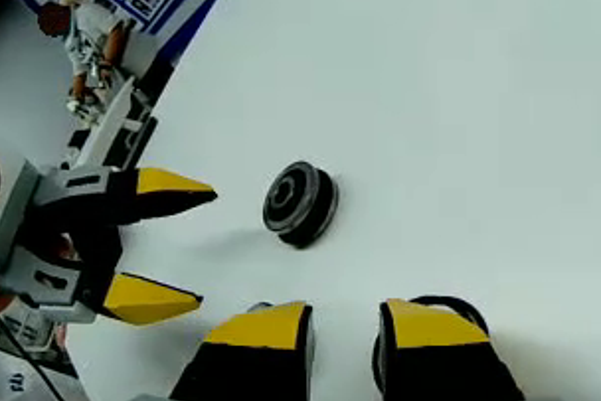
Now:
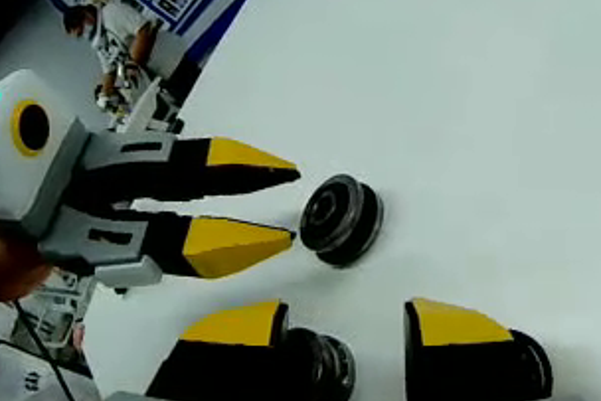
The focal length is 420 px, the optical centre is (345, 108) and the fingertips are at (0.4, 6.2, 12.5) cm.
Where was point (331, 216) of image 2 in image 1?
[289, 200]
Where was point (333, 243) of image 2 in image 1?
[291, 225]
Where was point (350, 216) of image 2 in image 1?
[306, 200]
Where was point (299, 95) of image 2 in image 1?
[264, 92]
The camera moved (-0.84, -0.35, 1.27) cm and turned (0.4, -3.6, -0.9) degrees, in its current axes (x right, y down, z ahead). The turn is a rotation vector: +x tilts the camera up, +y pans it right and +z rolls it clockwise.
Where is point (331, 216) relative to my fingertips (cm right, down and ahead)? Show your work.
Match in image 1: (289, 200)
Lens distortion: small
Without the rotation = (289, 200) rotated by (-0.4, 3.6, 0.9) degrees = (314, 202)
Shift in x = 314 - 331 = -17 px
Pixels from centre = 314 - 345 = -31 px
Depth = (focal length · move right - pixels from centre · move ahead) / shift = (420 · (-0.84) - (-31) · 1.27) / (-17) = (-352.8 - (-39.37)) / (-17) = -313.43 / (-17) = 18.4 cm
Right of the camera ≈ -0.7 cm
Down from the camera ≈ 4.9 cm
From the fingertips = (right, down, depth) - fingertips = (-0.7, 4.9, 18.4) - (0.4, 6.2, 12.5) = (-1.1, -1.3, 5.9) cm
Between the fingers? no
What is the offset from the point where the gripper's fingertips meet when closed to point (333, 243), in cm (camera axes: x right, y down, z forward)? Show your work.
Match in image 1: (291, 225)
Lens distortion: small
Without the rotation = (291, 225) rotated by (-0.4, 3.6, 0.9) degrees = (316, 227)
Shift in x = 316 - 333 = -17 px
Pixels from centre = 316 - 345 = -29 px
Depth = (focal length · move right - pixels from centre · move ahead) / shift = (420 · (-0.84) - (-29) · 1.27) / (-17) = (-352.8 - (-36.83)) / (-17) = -315.97 / (-17) = 18.6 cm
Right of the camera ≈ -0.6 cm
Down from the camera ≈ 6.3 cm
From the fingertips = (right, down, depth) - fingertips = (-0.6, 6.3, 18.6) - (0.4, 6.2, 12.5) = (-1.0, 0.1, 6.1) cm
Between the fingers? no
